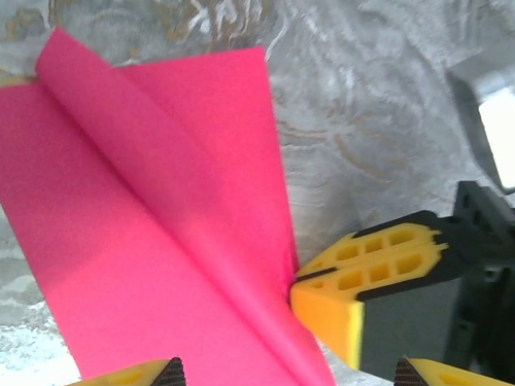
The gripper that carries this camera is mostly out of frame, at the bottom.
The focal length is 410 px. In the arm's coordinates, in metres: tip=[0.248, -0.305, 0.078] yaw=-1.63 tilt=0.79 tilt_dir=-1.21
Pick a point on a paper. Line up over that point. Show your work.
Paper: pixel (136, 177)
Going straight down, the gripper lands at: (162, 308)
Gap right in the image ≈ -0.009 m
Gap up in the image ≈ 0.046 m
Image right, in the arm's axes = (cos(yaw), sin(yaw)) = (cos(-1.63), sin(-1.63)) = (-0.059, -0.998)
Image up, in the arm's axes = (-sin(yaw), cos(yaw)) = (0.998, -0.059)
Move = gap right · image right + gap up · image up = -0.009 · (-0.059, -0.998) + 0.046 · (0.998, -0.059) = (0.046, 0.006) m
Goal = tip + move = (0.248, -0.305) + (0.046, 0.006) = (0.294, -0.299) m
Length of the move = √(0.046² + 0.006²) = 0.046 m
Lined up before the move (within 0.02 m)? 0.046 ≥ 0.02, so no
